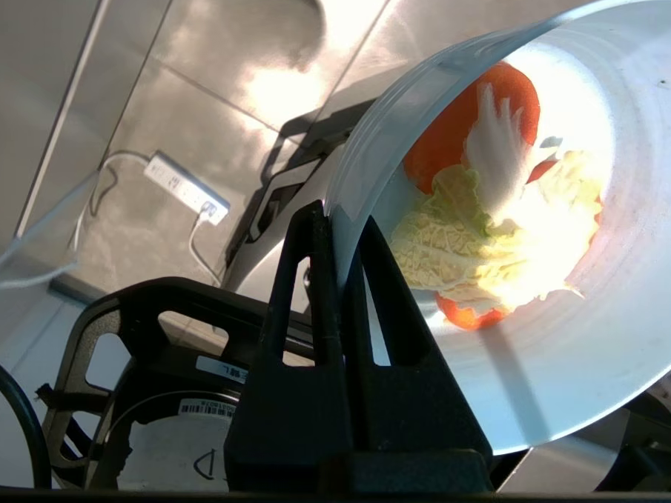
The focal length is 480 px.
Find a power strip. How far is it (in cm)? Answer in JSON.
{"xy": [165, 172], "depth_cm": 108.5}
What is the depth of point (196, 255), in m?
1.218
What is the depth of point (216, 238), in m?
1.193
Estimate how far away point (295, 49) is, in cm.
97.2
